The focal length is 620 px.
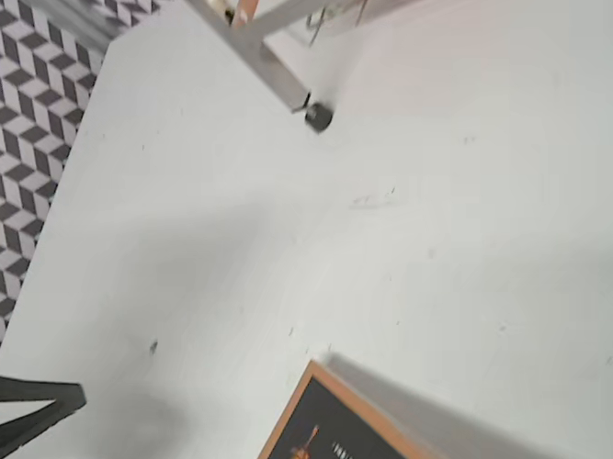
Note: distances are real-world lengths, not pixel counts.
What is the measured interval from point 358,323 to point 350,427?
51mm

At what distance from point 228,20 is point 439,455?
22.8 centimetres

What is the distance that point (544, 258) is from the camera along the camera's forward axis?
264 mm

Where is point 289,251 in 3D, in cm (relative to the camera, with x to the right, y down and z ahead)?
(-1.1, 1.3, 35.9)

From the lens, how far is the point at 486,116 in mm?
312

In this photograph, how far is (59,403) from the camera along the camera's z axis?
370mm

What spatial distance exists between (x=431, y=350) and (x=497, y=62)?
135 mm

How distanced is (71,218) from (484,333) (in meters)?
0.489

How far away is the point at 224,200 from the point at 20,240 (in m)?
0.406

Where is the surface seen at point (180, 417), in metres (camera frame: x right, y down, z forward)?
(-0.078, 0.108, 0.363)

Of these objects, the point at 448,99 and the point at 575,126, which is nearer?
the point at 575,126

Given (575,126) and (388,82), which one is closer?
(575,126)

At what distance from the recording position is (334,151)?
37.0 centimetres

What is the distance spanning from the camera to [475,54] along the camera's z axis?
33.2 centimetres

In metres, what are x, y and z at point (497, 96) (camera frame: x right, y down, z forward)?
(0.085, -0.056, 0.313)

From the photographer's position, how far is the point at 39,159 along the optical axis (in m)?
0.733

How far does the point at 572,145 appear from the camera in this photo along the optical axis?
0.279m

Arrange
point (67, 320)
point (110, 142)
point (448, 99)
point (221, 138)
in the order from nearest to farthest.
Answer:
point (448, 99) < point (221, 138) < point (67, 320) < point (110, 142)

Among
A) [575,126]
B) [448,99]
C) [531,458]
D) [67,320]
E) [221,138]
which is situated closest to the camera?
[531,458]

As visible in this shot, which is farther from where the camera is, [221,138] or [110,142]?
[110,142]

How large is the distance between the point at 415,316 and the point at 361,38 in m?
0.180

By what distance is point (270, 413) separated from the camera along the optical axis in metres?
0.319

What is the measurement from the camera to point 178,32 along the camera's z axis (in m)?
0.607
